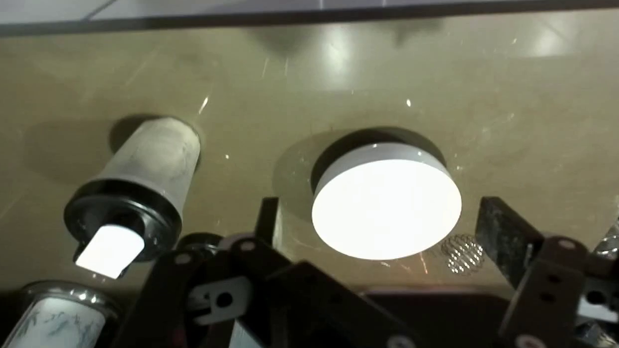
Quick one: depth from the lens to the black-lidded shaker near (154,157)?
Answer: 14.0 in
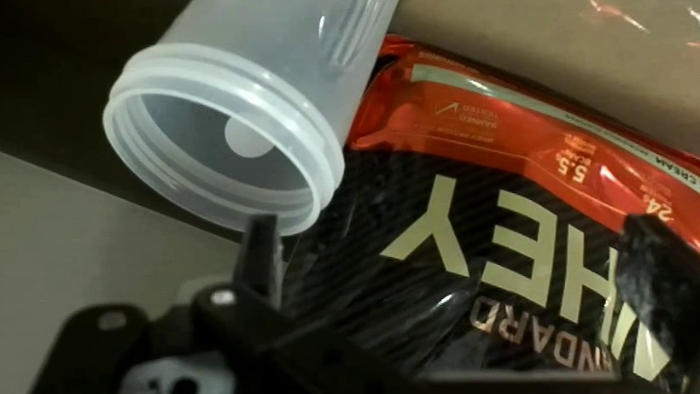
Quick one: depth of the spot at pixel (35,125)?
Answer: 20.4 in
